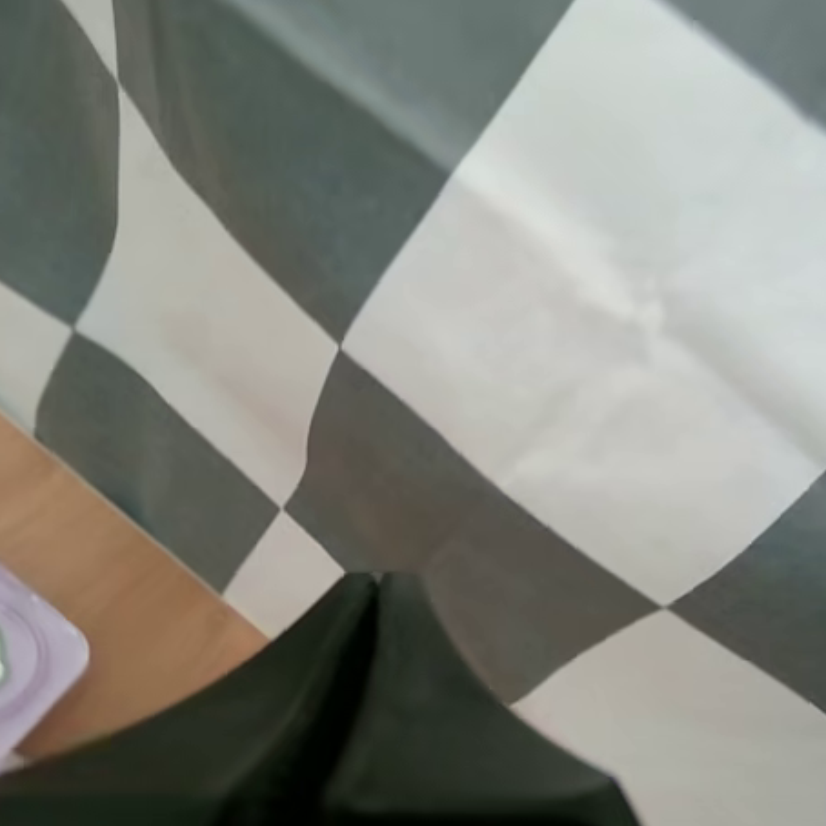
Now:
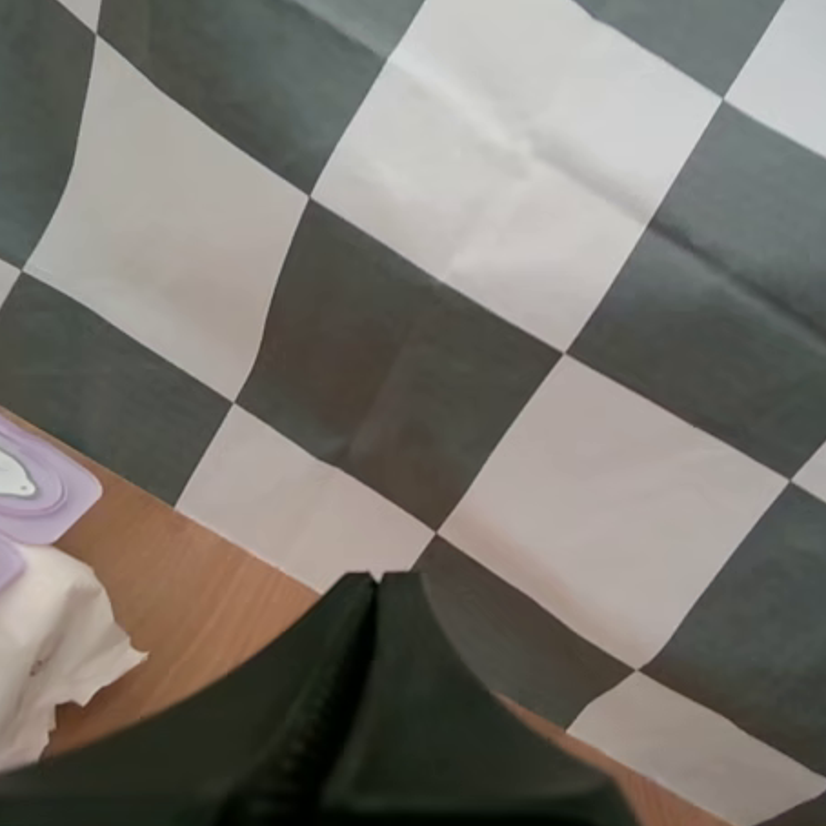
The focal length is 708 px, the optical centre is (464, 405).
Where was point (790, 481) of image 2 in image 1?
out of view
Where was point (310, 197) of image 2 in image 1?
[340, 347]
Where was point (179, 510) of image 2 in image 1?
[226, 600]
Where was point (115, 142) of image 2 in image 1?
[146, 214]
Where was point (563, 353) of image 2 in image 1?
[661, 607]
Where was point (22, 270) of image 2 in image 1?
[74, 329]
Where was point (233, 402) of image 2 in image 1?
[281, 509]
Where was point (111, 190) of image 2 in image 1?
[149, 263]
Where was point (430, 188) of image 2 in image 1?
[495, 366]
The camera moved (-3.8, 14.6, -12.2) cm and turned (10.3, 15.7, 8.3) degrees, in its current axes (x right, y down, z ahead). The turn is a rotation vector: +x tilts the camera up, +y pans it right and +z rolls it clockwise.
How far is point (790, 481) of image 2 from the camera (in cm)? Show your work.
Same point in image 1: out of view, so can't triangulate
Depth: about 41.0 cm
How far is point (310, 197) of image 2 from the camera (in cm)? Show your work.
Same point in image 1: (340, 347)
Lens distortion: small
With the camera's turn undone = (340, 347) rotated by (-10.3, -15.7, -8.3) degrees = (125, 511)
Parallax in y = 511 - 197 = 314 px
Pixels from centre = 511 - 405 = 106 px
Depth = (focal length * move down - pixels from centre * move ahead) / parallax = (708 * 14.6 - 106 * (-12.2)) / 314 = (10336.8 - (-1293.2)) / 314 = 11630 / 314 = 37.0 cm
